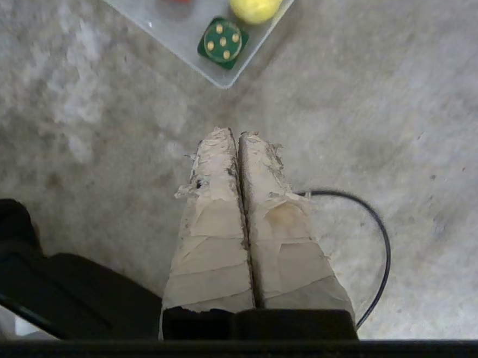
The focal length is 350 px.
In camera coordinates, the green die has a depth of 41.3cm.
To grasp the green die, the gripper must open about 4.9cm.
